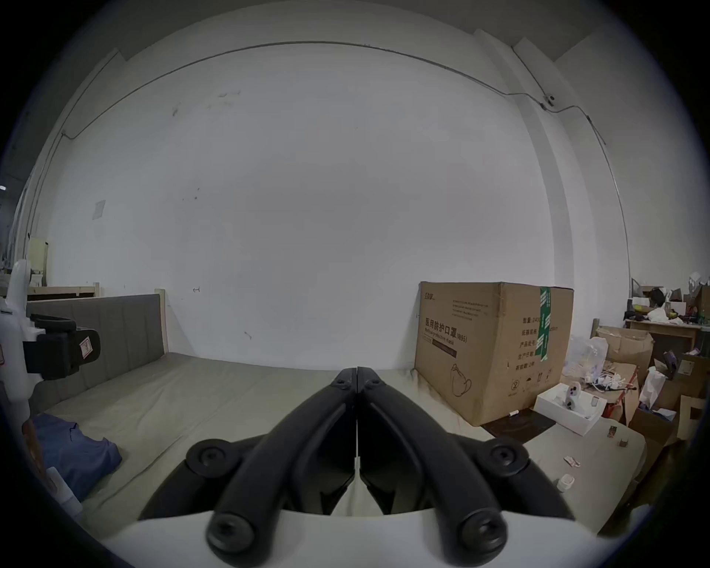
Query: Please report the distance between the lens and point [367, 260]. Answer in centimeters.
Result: about 108.4 centimeters
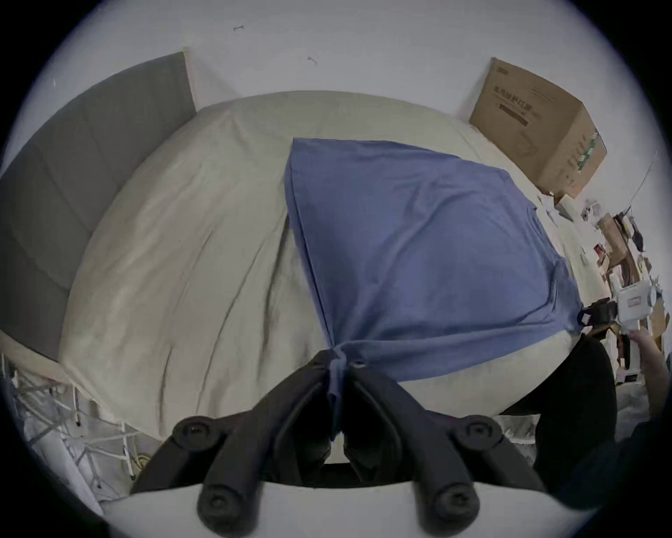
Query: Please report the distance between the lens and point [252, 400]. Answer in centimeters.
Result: about 15.0 centimeters
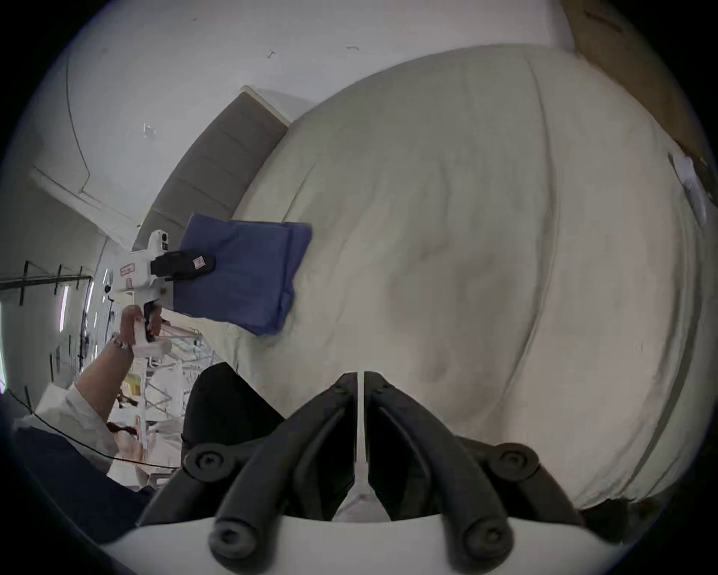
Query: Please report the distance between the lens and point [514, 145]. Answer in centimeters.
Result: about 19.8 centimeters
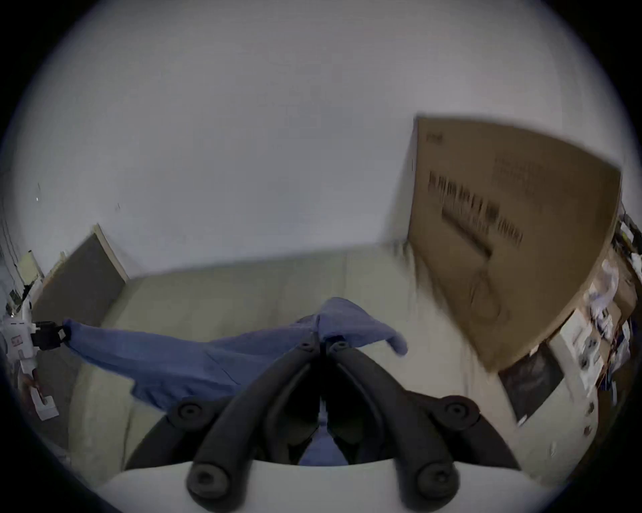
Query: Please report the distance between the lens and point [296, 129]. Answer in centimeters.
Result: about 46.8 centimeters
